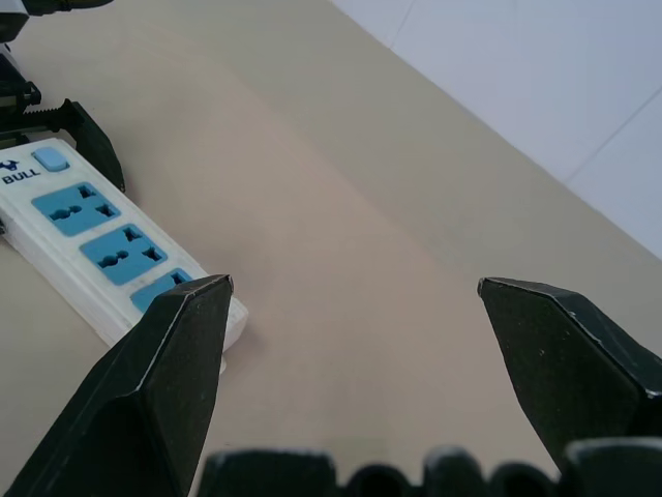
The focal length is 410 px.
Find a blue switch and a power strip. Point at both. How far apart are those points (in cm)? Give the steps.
Blue switch: at (49, 157), depth ~ 24.3 cm
Power strip: at (93, 243), depth ~ 22.1 cm
Difference in the image plane ~ 6.5 cm
Depth difference = 24.3 - 22.1 = 2.2 cm
Distance = sqrt(difference in the image plane**2 + depth difference**2) = sqrt(6.5**2 + 2.2**2) = 6.9 cm
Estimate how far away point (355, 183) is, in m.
0.42
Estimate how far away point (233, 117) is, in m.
0.41
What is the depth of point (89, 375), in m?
0.06
